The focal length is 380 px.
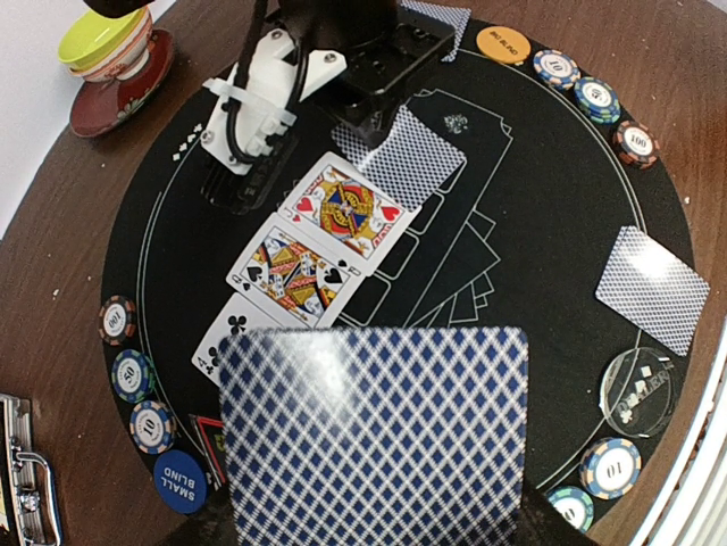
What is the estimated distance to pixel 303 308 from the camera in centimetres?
24.9

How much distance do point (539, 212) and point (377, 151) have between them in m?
0.123

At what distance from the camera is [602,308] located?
0.223 metres

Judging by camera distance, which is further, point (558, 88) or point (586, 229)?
point (558, 88)

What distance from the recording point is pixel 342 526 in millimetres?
68

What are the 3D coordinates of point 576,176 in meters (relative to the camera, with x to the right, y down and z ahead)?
(0.149, -0.078, 0.246)

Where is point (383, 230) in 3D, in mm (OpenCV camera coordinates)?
(7, -36, 254)

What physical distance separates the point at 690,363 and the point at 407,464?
26.1cm

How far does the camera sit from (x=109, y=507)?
234 mm

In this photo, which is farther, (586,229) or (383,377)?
(586,229)

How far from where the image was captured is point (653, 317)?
21.4 centimetres

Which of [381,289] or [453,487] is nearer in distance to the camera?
[453,487]

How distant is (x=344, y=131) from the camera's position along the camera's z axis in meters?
0.278

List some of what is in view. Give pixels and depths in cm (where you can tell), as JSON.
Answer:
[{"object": "blue small-blind button", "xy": [180, 480], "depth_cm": 22.8}, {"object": "blue-backed card", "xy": [376, 432], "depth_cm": 6.9}, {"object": "clear dealer disc", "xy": [635, 389]}, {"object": "queen", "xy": [293, 267], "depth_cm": 25.6}, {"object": "club card", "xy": [233, 331]}, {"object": "orange button", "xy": [501, 46], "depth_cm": 27.8}]

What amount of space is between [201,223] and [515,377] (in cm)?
27.0

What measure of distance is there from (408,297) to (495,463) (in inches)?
6.96

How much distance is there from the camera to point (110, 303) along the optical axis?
0.262 meters

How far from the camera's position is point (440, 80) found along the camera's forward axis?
280mm
